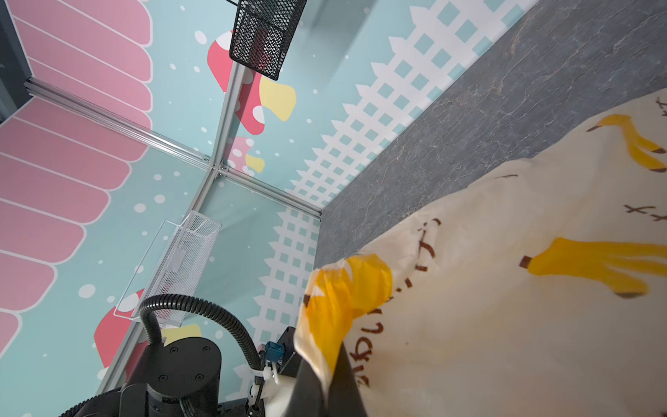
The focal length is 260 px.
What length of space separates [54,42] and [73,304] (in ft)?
1.988

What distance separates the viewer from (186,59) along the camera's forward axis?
618 millimetres

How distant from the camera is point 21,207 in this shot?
60.3 cm

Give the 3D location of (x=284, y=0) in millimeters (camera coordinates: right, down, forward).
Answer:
(-77, -302, 392)

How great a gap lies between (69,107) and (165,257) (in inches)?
20.18

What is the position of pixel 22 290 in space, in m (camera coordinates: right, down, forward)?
(-0.689, 0.169, 0.554)

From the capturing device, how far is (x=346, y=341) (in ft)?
0.393

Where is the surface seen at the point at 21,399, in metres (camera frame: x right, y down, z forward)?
(-0.616, 0.354, 0.499)

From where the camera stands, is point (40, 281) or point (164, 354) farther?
point (40, 281)

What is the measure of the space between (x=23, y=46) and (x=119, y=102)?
21.8 cm

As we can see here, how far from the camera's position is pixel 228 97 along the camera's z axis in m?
0.645

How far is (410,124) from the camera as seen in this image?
0.632 m

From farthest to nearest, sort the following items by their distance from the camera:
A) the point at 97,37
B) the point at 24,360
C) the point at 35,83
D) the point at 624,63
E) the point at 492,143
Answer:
the point at 35,83 > the point at 97,37 > the point at 24,360 > the point at 492,143 > the point at 624,63

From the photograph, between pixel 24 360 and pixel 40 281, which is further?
pixel 40 281

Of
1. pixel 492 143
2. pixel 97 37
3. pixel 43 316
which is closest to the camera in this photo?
pixel 492 143

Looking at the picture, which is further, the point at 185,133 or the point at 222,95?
the point at 185,133

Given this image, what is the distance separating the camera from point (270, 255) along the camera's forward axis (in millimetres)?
890

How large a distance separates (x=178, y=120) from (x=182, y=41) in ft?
0.802

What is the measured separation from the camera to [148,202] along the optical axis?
2.459ft

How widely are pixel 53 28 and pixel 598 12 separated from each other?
3.450ft

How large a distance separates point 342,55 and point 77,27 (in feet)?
2.065

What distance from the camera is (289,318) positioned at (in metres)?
0.837

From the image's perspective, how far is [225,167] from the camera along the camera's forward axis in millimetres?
897
